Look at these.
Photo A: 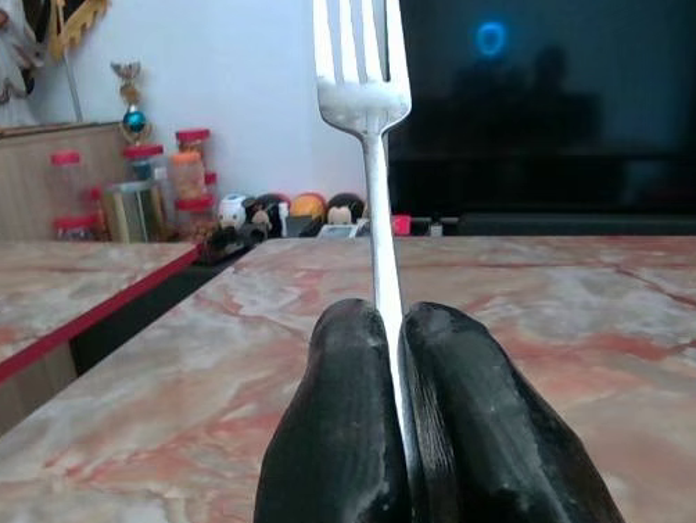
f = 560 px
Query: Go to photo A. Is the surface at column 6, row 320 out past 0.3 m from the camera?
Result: yes
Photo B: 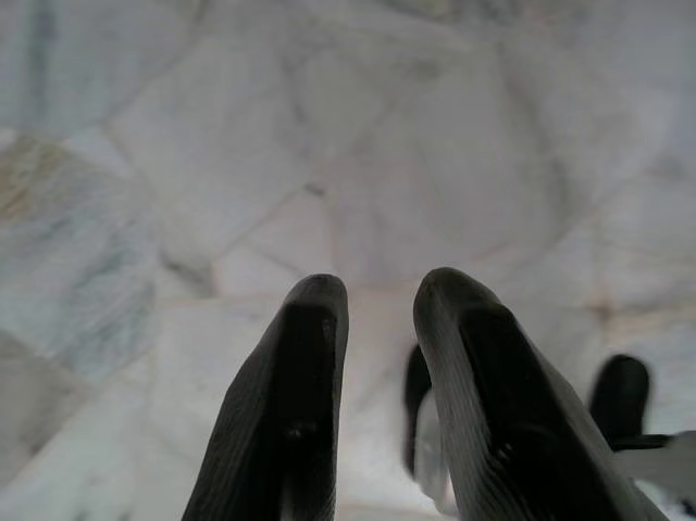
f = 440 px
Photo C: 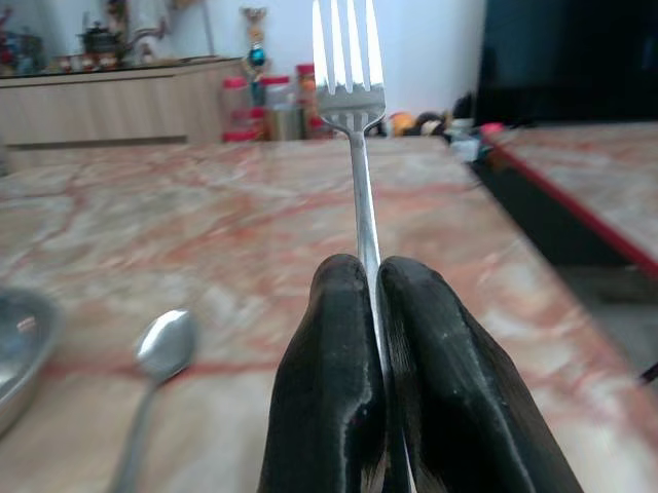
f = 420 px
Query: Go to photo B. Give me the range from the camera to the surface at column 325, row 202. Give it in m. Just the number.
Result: 0.704
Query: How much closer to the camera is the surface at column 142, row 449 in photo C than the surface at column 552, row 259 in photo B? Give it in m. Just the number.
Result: 0.435
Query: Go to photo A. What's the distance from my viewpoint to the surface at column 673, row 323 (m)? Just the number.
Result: 0.508
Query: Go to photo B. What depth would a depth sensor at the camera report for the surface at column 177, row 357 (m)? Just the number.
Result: 0.707
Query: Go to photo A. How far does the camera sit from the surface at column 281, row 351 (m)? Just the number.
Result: 0.506
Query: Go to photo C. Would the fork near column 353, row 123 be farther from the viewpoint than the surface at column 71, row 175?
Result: no
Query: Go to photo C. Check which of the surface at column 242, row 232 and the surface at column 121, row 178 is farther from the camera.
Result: surface at column 121, row 178
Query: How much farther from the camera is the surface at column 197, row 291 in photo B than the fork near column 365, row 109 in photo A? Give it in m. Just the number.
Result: 0.584
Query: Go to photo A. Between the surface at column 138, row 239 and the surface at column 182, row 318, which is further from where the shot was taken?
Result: surface at column 138, row 239
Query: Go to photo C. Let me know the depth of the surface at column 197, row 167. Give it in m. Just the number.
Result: 0.791
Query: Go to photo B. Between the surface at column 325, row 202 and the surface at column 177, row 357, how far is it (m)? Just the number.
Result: 0.342
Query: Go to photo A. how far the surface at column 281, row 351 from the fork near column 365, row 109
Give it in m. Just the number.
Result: 0.400
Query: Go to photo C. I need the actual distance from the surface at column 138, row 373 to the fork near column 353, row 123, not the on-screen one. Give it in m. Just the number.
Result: 0.232
